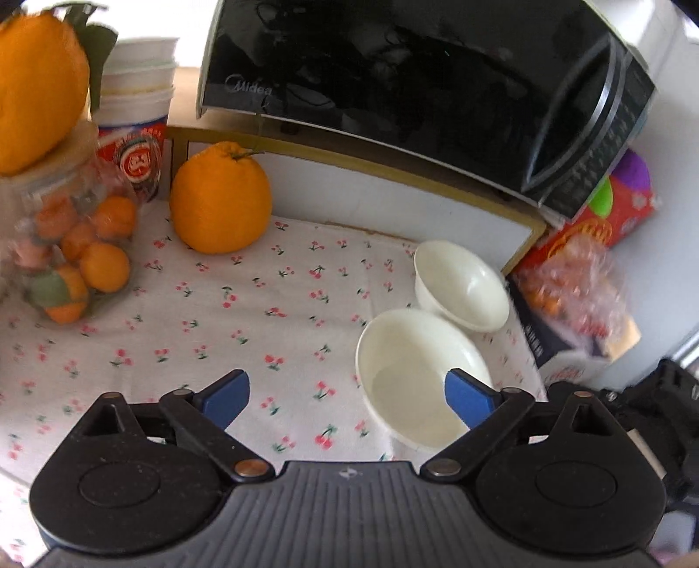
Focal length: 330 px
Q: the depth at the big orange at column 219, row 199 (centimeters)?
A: 22.8 cm
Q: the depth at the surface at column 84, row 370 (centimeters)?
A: 16.7 cm
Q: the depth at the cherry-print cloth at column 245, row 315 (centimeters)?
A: 25.0 cm
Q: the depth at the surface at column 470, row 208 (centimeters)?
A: 37.7 cm
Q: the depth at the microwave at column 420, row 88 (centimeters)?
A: 22.7 cm
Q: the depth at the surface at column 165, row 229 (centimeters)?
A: 26.7 cm
